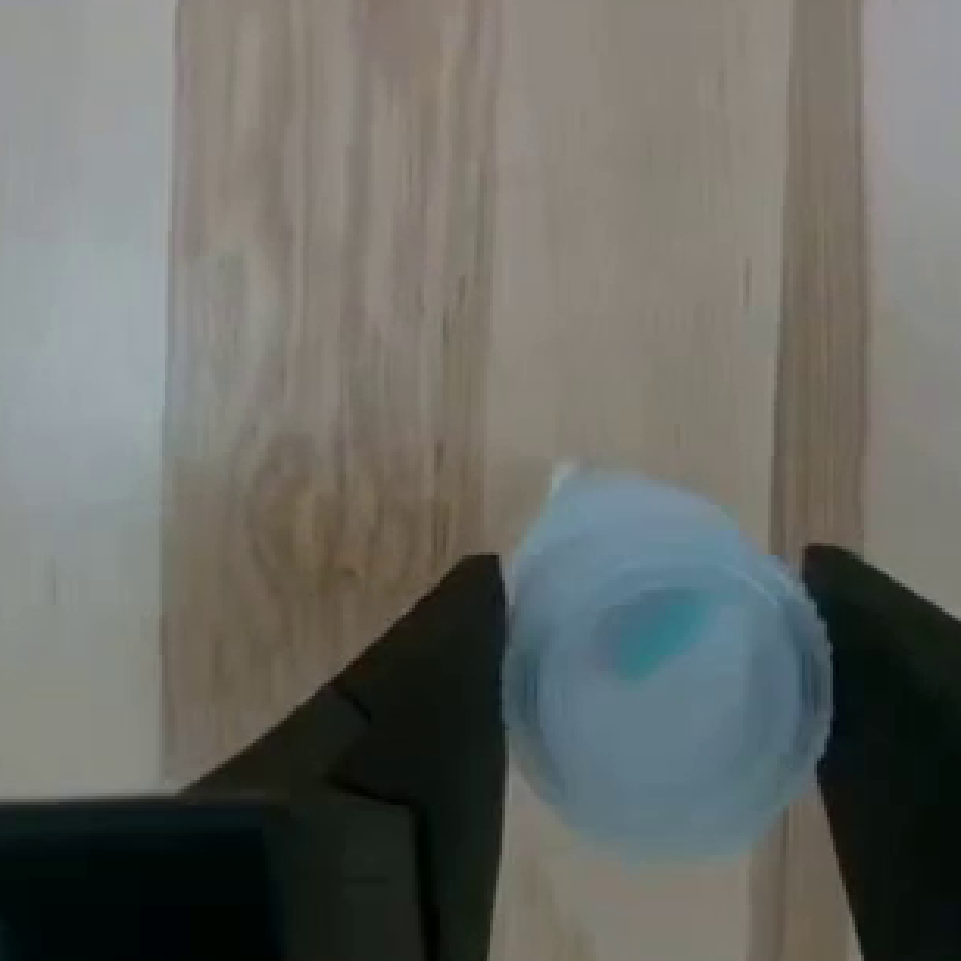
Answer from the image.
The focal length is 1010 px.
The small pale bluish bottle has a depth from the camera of 9.1 centimetres.
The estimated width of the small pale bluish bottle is 3.4 centimetres.
